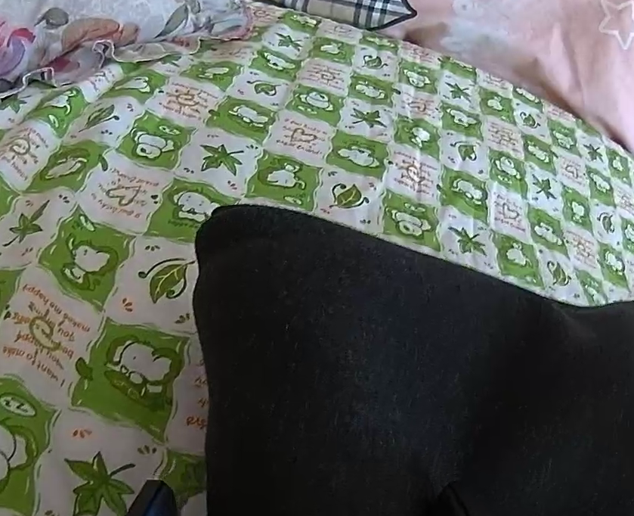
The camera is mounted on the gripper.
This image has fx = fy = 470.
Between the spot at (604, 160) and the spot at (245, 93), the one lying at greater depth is the spot at (604, 160).
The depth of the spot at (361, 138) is 33 cm.
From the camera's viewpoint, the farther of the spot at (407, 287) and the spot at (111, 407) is the spot at (111, 407).
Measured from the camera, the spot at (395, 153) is 32 cm away.
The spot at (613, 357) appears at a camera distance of 14 cm.
